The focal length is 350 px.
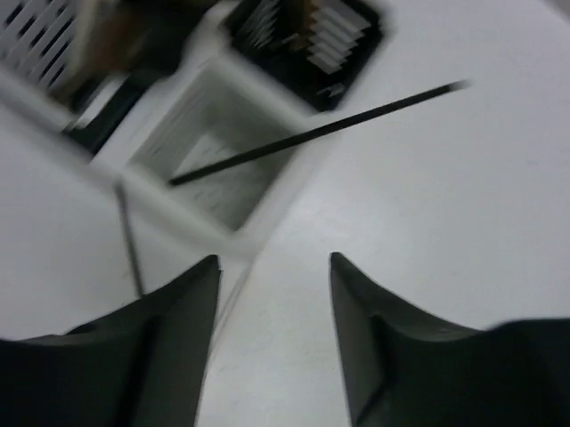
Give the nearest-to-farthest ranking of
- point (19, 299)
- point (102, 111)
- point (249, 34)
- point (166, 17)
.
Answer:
point (166, 17)
point (102, 111)
point (249, 34)
point (19, 299)

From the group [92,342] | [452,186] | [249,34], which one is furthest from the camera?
[452,186]

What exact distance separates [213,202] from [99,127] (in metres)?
0.14

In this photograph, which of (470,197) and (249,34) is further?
(470,197)

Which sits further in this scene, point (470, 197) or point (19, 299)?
point (470, 197)

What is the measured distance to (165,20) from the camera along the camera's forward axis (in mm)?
161

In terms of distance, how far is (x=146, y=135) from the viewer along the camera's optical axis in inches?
7.74

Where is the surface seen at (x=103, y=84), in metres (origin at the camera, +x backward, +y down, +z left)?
(-0.194, -0.073, 0.102)

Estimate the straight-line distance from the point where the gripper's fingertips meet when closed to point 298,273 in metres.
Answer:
0.19

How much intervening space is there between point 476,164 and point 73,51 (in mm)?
378

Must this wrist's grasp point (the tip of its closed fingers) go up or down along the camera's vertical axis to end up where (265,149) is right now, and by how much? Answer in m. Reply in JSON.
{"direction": "up", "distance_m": 0.062}

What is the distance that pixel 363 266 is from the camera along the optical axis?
1.147 feet

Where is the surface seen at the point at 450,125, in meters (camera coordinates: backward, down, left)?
(-0.369, -0.095, -0.172)

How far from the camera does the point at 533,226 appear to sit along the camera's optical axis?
381 millimetres

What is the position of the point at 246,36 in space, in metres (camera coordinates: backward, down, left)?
(-0.224, -0.115, 0.026)

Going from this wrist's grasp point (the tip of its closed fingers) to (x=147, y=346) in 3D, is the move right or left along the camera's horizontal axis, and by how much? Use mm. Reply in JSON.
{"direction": "left", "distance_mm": 23}

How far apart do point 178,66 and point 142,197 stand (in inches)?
2.91

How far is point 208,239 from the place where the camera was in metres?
0.20

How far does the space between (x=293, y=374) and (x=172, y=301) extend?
0.28 meters

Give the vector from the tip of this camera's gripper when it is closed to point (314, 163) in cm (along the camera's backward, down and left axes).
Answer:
(-6.0, -5.0, -2.2)

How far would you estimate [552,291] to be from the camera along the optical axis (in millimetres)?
384

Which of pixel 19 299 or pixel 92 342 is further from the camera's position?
pixel 19 299

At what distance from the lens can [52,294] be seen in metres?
0.30

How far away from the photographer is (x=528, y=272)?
1.244 ft

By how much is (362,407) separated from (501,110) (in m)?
0.40

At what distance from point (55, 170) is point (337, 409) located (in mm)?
345

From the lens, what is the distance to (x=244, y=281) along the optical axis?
1.087 feet
